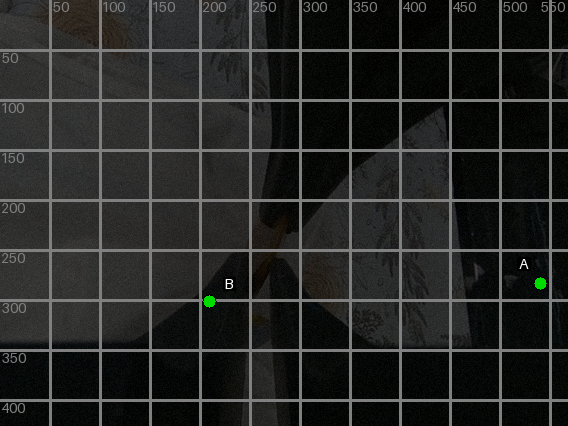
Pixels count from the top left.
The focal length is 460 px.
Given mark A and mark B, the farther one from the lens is mark A.
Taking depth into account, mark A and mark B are twenty-nine centimetres apart.
